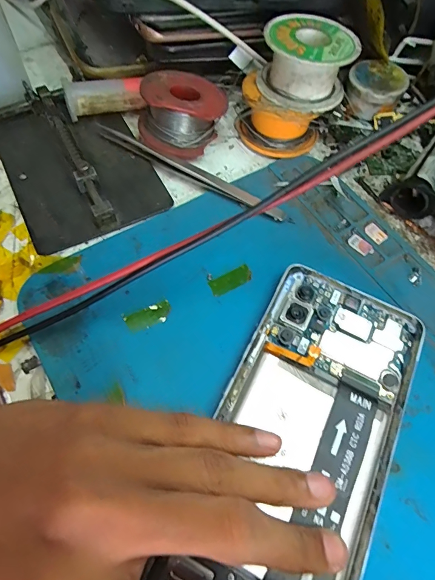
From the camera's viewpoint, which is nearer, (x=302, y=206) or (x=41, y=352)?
(x=41, y=352)

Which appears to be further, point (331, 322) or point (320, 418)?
point (331, 322)

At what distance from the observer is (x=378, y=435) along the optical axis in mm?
155

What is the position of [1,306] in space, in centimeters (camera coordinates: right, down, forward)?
(-10.6, 0.8, 18.2)

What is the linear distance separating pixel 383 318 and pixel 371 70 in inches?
7.08

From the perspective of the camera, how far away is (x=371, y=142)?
5.90 inches

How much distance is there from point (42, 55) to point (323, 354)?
0.291 meters

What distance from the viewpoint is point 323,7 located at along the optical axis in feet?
0.814

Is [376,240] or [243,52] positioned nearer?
[376,240]

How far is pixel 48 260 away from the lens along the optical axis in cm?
19.2

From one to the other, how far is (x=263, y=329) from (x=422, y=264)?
10.4cm

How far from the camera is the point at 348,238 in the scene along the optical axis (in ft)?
0.693

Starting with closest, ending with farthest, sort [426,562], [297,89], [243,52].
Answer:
[426,562], [297,89], [243,52]

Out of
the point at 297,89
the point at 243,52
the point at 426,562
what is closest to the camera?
the point at 426,562

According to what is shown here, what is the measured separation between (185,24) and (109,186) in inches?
4.55

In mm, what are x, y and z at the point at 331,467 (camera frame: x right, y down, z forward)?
(46, 71, 148)

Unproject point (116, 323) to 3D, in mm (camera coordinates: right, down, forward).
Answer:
(-49, 16, 178)

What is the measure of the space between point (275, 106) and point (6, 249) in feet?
0.555

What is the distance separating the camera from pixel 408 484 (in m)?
0.155

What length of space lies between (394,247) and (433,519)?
0.133 m

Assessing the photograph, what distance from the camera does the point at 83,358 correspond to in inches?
6.72

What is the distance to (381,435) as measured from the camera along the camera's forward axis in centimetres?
15.5

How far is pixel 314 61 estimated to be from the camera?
195 mm
